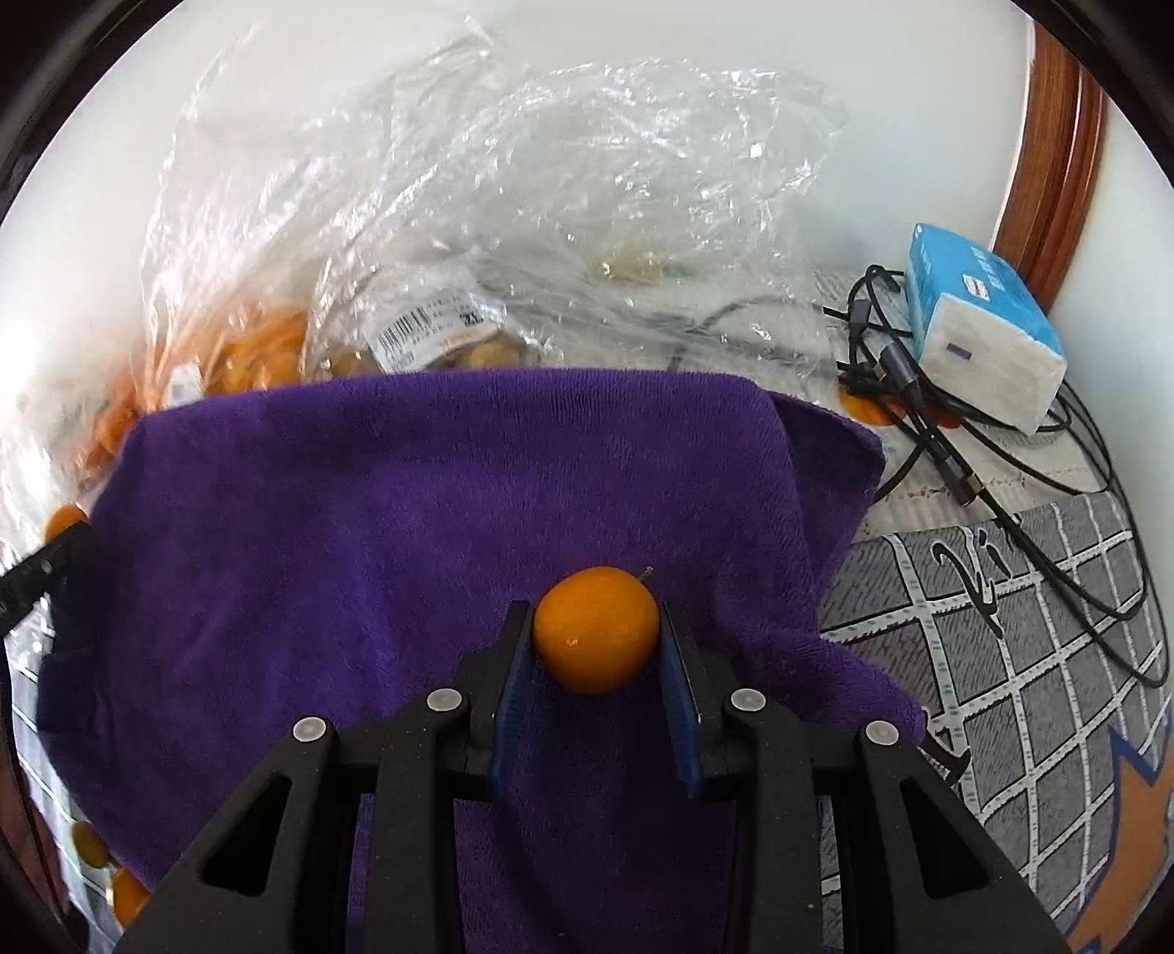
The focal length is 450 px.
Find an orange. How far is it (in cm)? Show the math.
Location: (596, 627)
Opposite edges: (548, 668), (647, 589)
Size in pixels = √((647 - 548)² + (668 - 589)²) = 127 px
Physical size ≈ 3.0 cm
Depth = focal length × physical size / size in pixels = 450 × 3.0 / 127 = 10.6 cm
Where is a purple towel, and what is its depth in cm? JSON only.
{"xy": [307, 551], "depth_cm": 14.6}
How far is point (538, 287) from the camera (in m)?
0.17
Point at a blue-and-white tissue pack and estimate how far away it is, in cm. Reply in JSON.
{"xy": [955, 312], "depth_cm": 15.3}
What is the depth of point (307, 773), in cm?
5.0
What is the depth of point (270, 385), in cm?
18.5
